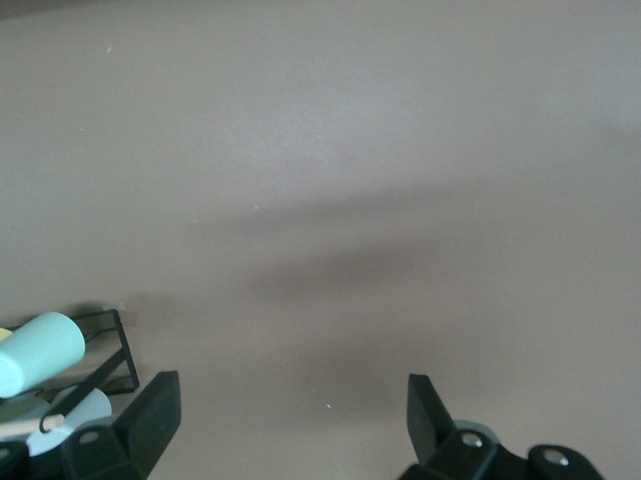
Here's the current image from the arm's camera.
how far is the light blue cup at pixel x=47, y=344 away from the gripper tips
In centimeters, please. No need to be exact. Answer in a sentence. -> From the end effector fingertips to the light blue cup at pixel x=47, y=344 it is 42 cm.
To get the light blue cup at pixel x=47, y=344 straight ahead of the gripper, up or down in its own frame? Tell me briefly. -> You'd move down.
